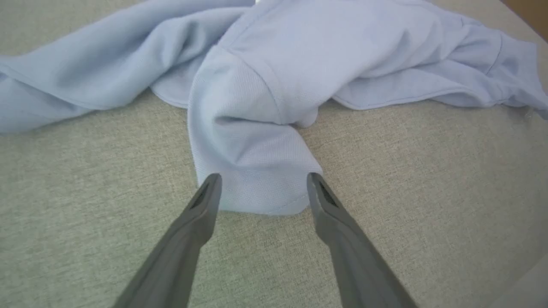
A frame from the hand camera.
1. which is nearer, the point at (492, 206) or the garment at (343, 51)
garment at (343, 51)
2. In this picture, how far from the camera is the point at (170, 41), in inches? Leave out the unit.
5
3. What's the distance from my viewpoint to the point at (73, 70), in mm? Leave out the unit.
124
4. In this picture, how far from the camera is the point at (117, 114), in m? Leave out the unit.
0.14
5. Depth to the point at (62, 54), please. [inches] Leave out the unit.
5
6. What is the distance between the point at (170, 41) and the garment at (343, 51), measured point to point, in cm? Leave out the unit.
11
